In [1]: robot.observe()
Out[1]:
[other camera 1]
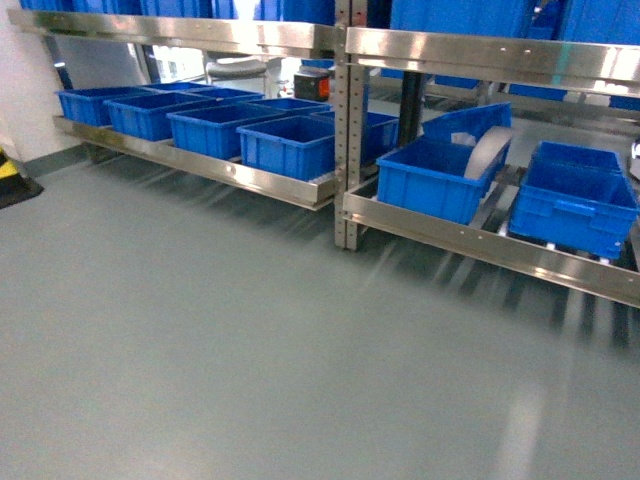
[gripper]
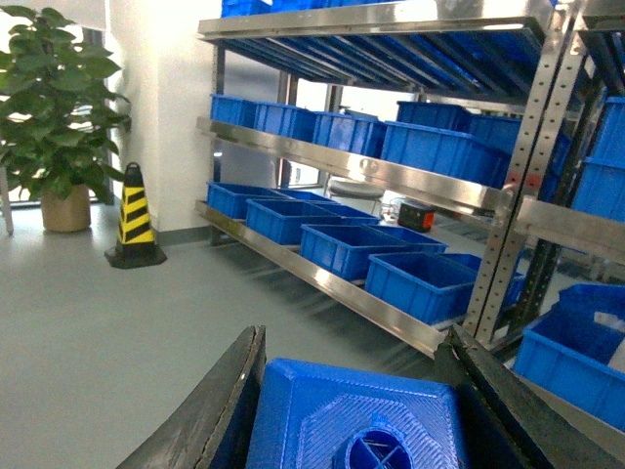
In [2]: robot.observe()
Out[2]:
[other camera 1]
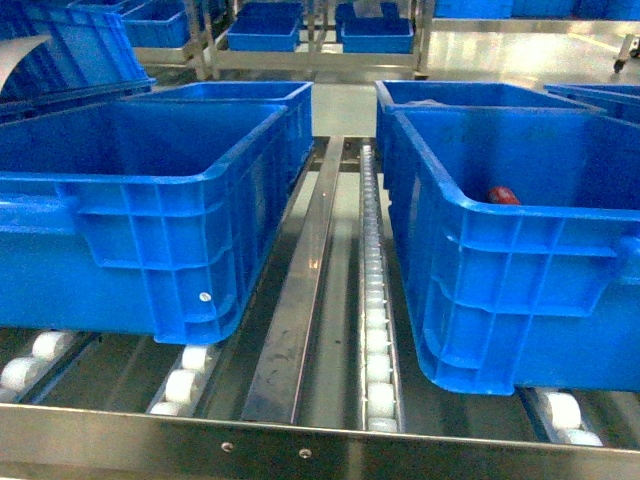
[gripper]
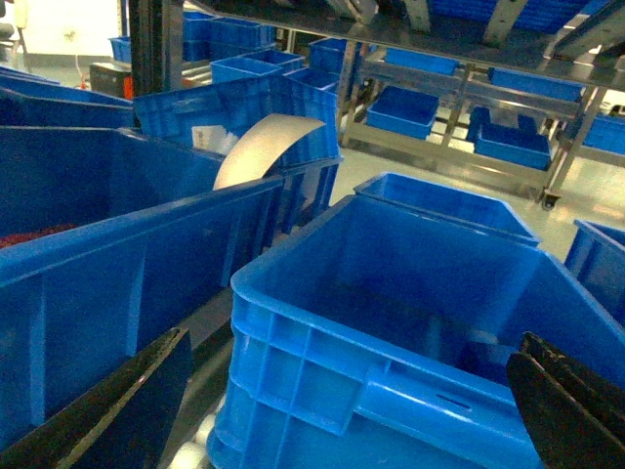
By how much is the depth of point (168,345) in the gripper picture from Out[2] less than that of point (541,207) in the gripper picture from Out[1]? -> 1.07 m
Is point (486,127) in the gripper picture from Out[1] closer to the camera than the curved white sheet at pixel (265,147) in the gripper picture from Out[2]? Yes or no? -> no
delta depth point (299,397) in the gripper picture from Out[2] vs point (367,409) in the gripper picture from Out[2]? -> approx. 0.04 m
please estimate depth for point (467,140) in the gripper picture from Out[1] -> approx. 1.33 m
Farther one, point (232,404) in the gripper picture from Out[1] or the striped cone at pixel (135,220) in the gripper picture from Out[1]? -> the striped cone at pixel (135,220) in the gripper picture from Out[1]
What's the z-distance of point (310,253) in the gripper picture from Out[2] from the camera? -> approx. 0.45 m
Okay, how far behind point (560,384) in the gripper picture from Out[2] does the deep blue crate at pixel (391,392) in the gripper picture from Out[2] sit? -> approx. 0.15 m
